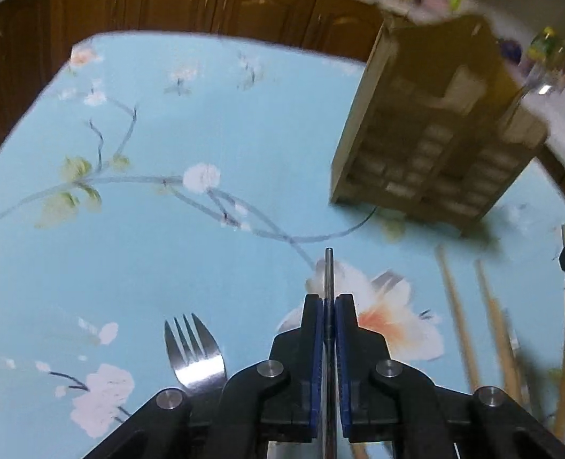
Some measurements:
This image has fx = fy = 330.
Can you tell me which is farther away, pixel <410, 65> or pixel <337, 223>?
pixel <337, 223>
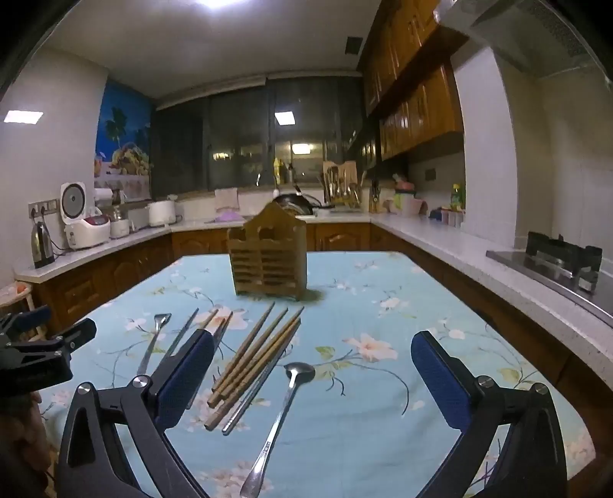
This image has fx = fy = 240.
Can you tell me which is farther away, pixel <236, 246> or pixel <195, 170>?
pixel <195, 170>
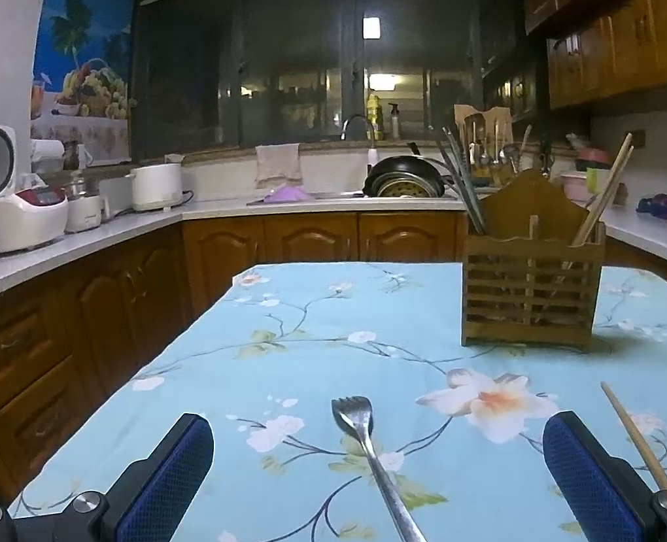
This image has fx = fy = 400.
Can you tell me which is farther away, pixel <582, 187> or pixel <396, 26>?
pixel <396, 26>
